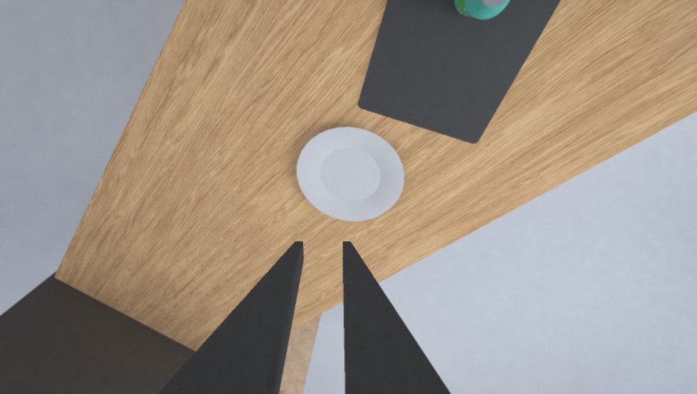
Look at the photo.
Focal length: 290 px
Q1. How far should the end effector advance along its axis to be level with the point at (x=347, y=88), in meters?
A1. Looking down the gripper's axis, the fingertips are behind the point at (x=347, y=88) by 0.408 meters.

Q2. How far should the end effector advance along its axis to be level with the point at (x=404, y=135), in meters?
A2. Looking down the gripper's axis, the fingertips are behind the point at (x=404, y=135) by 0.410 meters.

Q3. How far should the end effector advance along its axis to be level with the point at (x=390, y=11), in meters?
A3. Looking down the gripper's axis, the fingertips are behind the point at (x=390, y=11) by 0.367 meters.

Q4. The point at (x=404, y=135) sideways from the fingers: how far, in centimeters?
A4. The off-center distance of the point at (x=404, y=135) from the gripper centerline is 13.7 centimeters right.

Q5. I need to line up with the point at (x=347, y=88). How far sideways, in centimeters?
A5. The left-right offset of the point at (x=347, y=88) with respect to the end effector is 2.6 centimeters right.

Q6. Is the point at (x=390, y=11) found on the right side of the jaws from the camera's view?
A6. yes

